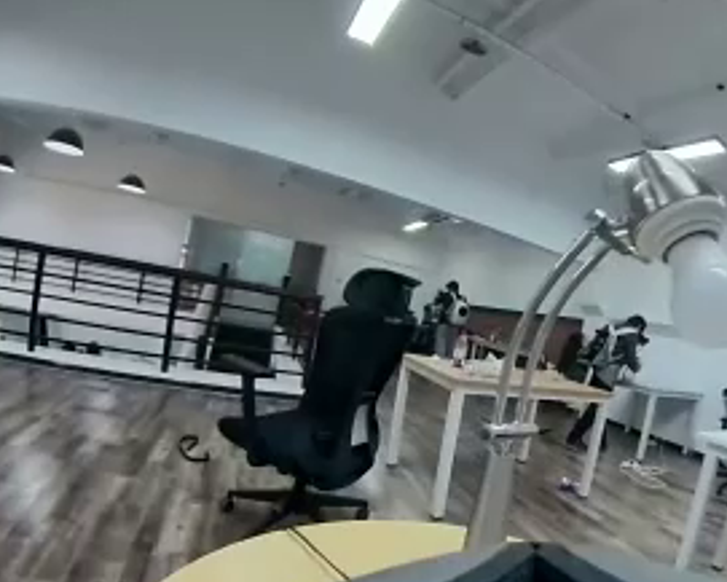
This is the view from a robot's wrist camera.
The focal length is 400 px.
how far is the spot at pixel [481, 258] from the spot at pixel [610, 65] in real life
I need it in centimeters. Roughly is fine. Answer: The spot at pixel [610, 65] and the spot at pixel [481, 258] are 364 centimeters apart.
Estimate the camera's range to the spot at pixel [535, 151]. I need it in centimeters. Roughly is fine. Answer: Measured from the camera, the spot at pixel [535, 151] is 453 centimeters away.
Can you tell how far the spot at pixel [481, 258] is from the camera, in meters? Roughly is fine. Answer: The z-distance from the camera to the spot at pixel [481, 258] is 6.17 meters.
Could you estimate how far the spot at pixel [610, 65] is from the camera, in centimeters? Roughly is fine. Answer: The range from the camera to the spot at pixel [610, 65] is 288 centimeters.
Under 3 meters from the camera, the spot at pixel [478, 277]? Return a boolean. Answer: False
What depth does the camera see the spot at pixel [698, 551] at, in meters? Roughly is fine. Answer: From where the picture was taken, the spot at pixel [698, 551] is about 1.39 meters away.
